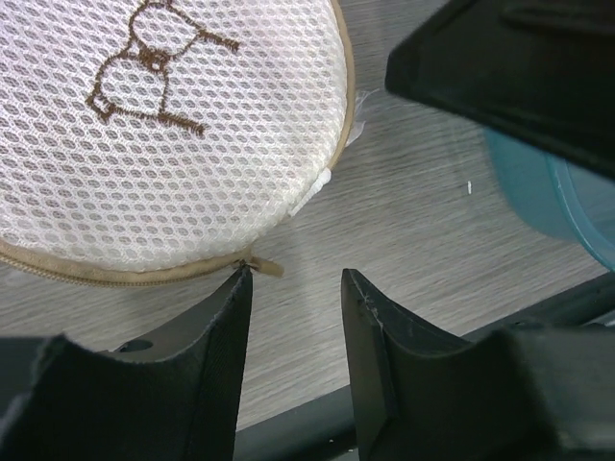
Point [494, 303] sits 265 mm from the camera.
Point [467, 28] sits 89 mm from the camera.
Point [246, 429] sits 220 mm from the camera.
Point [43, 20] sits 119 mm from the camera.
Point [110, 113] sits 124 mm from the camera.
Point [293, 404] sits 226 mm from the camera.
